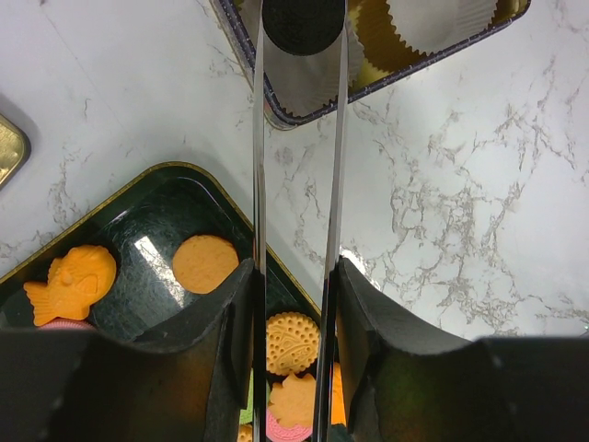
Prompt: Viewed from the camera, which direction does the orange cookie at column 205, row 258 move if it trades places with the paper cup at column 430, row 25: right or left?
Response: right

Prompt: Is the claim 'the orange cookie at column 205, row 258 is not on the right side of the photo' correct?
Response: yes

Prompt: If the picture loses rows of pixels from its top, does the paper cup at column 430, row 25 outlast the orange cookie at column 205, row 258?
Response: no

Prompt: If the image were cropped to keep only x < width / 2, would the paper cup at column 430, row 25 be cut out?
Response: yes

